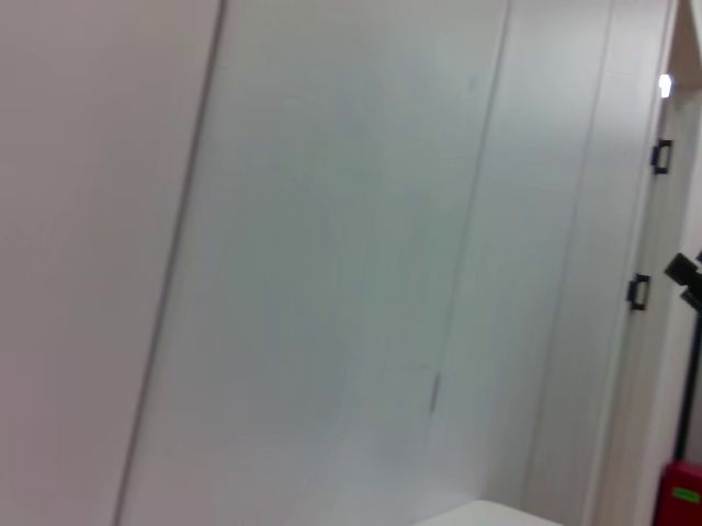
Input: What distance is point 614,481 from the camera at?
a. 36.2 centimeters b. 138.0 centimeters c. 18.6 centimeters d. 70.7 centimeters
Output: b.
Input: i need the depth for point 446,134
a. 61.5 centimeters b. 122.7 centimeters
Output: a.
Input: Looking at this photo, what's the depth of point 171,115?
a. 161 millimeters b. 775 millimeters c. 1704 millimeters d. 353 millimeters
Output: d.
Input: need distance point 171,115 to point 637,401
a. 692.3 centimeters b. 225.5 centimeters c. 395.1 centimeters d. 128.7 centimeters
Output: d.
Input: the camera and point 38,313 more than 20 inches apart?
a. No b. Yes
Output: a.
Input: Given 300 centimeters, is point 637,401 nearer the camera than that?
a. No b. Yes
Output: b.
